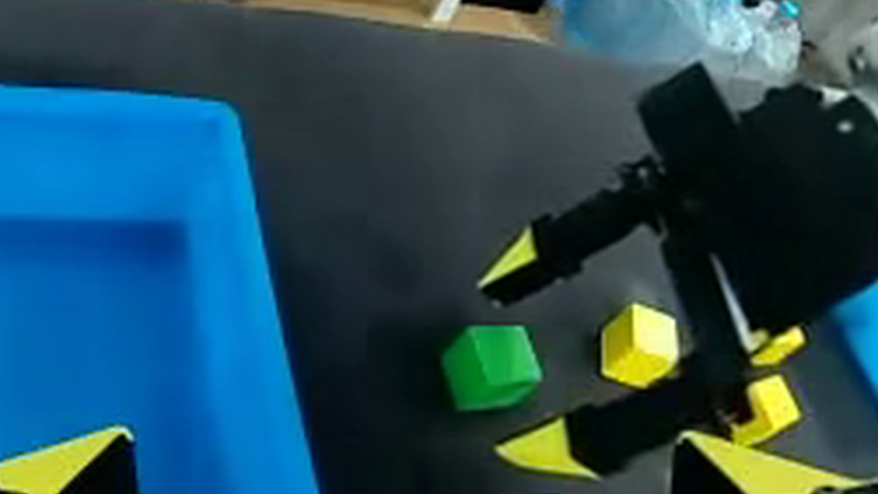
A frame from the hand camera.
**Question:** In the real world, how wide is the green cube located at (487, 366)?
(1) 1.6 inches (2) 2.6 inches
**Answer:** 1

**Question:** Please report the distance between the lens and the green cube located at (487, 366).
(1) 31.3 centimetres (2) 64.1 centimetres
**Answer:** 1

